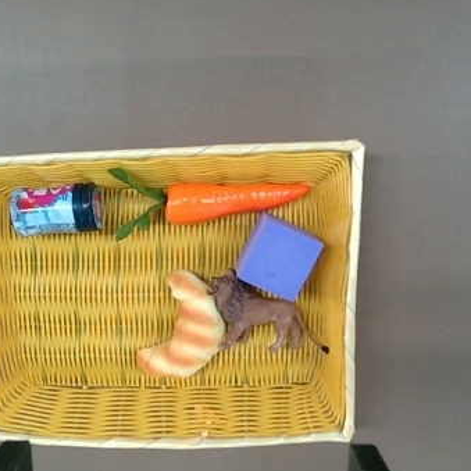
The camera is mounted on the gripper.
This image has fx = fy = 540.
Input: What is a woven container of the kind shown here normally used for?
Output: Holding or carrying items
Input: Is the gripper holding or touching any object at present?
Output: No, the gripper does not appear to be holding any object.
Input: Is the yellow basket at pixel <149, 153> found on the right side of the jaws from the camera's view? True or false?
Output: false
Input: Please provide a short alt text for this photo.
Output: Assorted small objects in a woven basket
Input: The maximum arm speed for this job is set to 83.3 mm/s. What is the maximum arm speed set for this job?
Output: 83.3 mm/s
